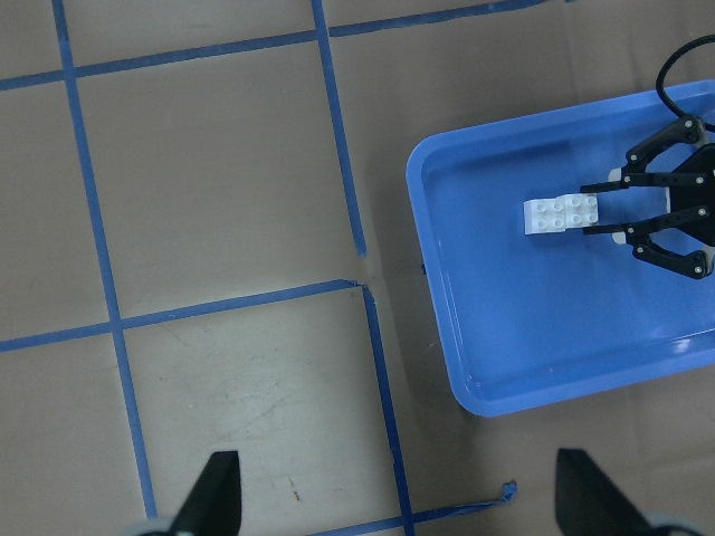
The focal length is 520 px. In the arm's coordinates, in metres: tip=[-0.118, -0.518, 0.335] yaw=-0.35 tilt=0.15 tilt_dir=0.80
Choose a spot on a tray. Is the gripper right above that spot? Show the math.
Tray: at (536, 335)
Spot straight below the gripper: (354, 338)
Error right in the image: about 0.180 m
Error up in the image: about 0.000 m
Image right, in the arm's axes = (cos(yaw), sin(yaw)) = (cos(-0.35), sin(-0.35)) = (0.939, -0.343)
Image up, in the arm's axes = (-sin(yaw), cos(yaw)) = (0.343, 0.939)
Move = error right * image right + error up * image up = 0.180 * (0.939, -0.343) + 0.000 * (0.343, 0.939) = (0.169, -0.062) m
New position = tip + move = (-0.118, -0.518) + (0.169, -0.062) = (0.051, -0.580) m
Length of the move = sqrt(0.169^2 + (-0.062)^2) = 0.180 m
Lined up (within 0.02 m)? 0.180 >= 0.02, so no
